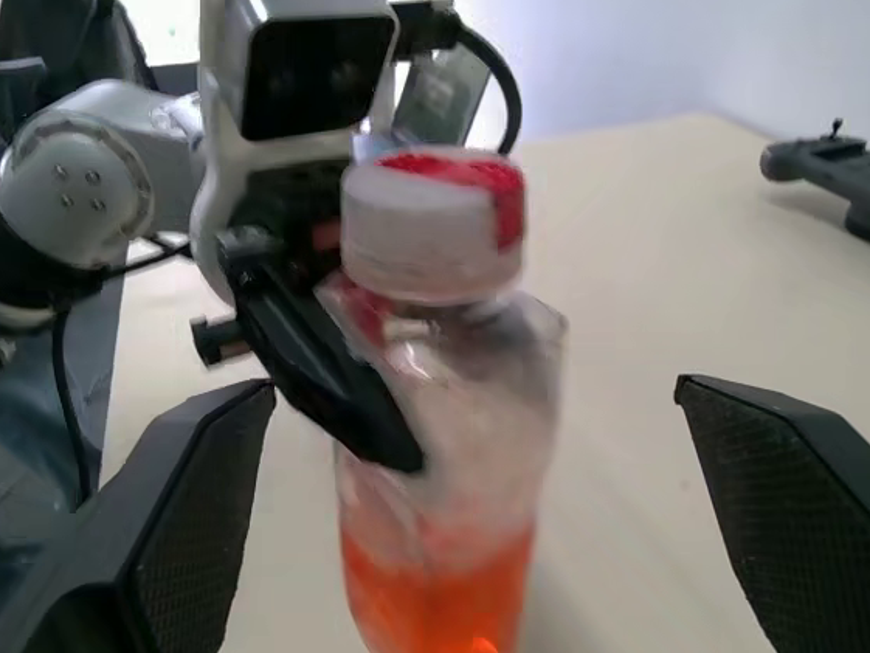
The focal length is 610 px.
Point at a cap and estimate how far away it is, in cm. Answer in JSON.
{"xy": [431, 214], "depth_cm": 12.0}
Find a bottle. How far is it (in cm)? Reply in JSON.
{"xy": [466, 348], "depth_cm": 13.5}
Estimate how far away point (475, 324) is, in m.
0.138
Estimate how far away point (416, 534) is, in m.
0.158
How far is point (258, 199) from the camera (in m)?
0.195
